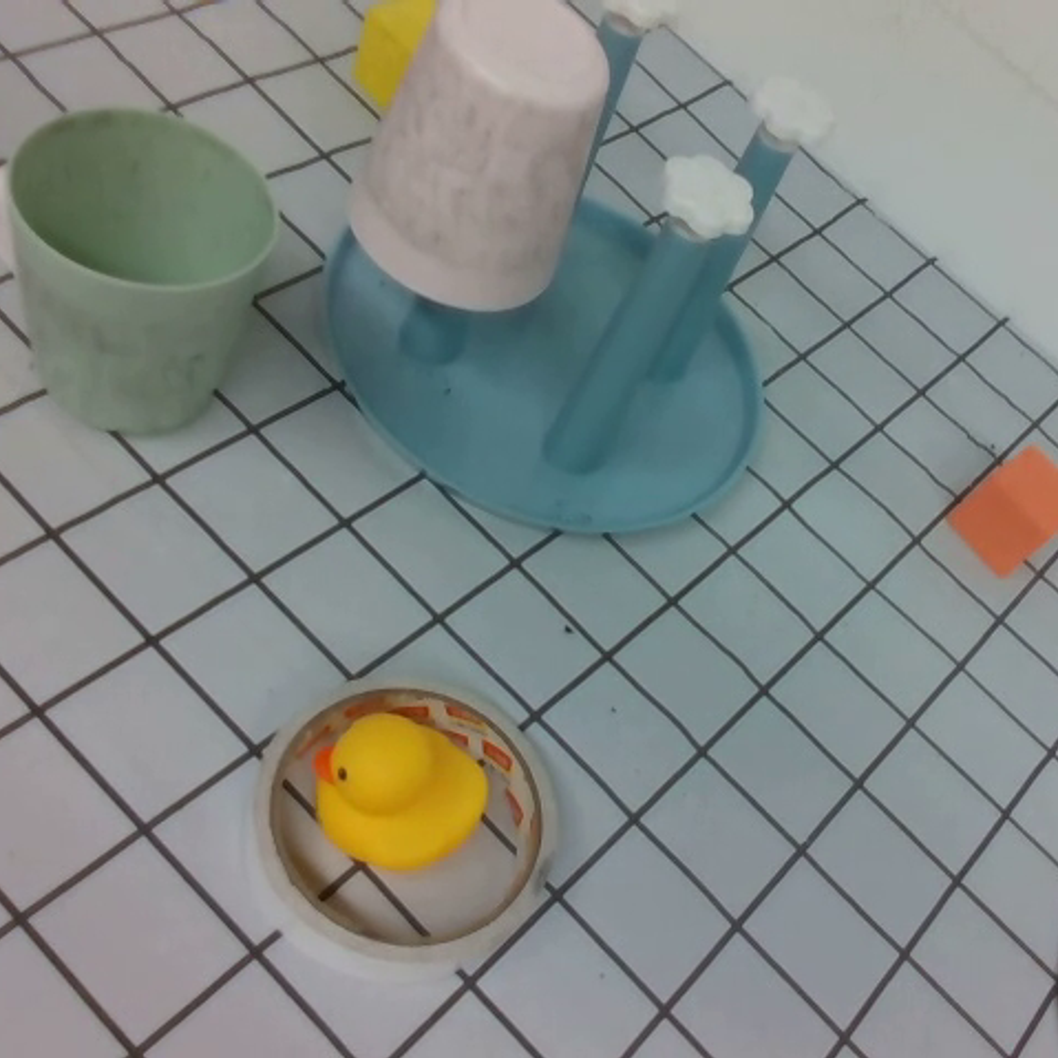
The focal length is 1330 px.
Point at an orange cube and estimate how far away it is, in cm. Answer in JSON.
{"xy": [1019, 509], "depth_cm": 55.3}
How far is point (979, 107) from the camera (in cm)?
63.8
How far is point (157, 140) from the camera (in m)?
0.424
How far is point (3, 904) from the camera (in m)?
0.360
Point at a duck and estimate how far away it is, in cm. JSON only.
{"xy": [396, 787], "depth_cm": 37.7}
